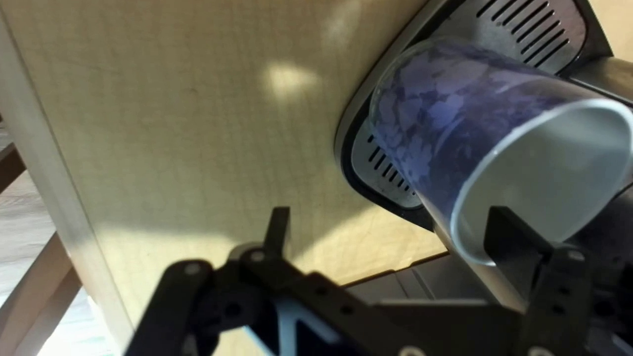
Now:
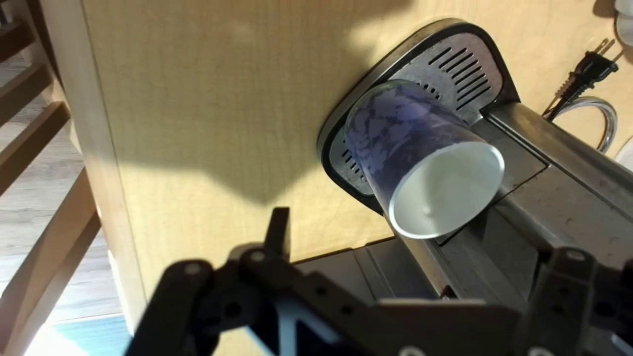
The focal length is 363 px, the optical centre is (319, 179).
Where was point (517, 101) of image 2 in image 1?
[609, 55]
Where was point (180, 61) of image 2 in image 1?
[133, 30]
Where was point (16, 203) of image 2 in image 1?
[41, 238]
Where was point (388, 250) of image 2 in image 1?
[441, 269]
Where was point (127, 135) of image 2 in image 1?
[78, 143]
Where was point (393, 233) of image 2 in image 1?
[445, 248]
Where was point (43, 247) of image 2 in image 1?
[24, 292]
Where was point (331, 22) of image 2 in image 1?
out of view
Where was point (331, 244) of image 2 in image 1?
[366, 267]
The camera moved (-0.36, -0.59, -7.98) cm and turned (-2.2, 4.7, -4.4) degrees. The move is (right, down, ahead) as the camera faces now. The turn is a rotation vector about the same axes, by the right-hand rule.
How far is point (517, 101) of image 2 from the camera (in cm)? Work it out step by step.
Match in image 1: (609, 55)
Lens distortion: small
With the camera's turn undone = (609, 55) rotated by (2.2, -4.7, 4.4) degrees = (575, 68)
Parallax in x = 575 - 517 = 58 px
Pixels from centre = 575 - 319 = 256 px
Depth = (focal length · move right - pixels from centre · move ahead) / parallax = (363 · (-0.36) - 256 · (-7.98)) / 58 = (-130.68 - (-2042.88)) / 58 = 1912.2 / 58 = 33.0 cm
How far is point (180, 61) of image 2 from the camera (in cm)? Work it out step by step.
Match in image 1: (133, 30)
Lens distortion: small
With the camera's turn undone = (133, 30) rotated by (2.2, -4.7, 4.4) degrees = (103, -10)
Parallax in x = 103 - 180 = -77 px
Pixels from centre = 103 - 319 = -216 px
Depth = (focal length · move right - pixels from centre · move ahead) / parallax = (363 · (-0.36) - (-216) · (-7.98)) / (-77) = (-130.68 - 1723.68) / (-77) = -1854.36 / (-77) = 24.1 cm
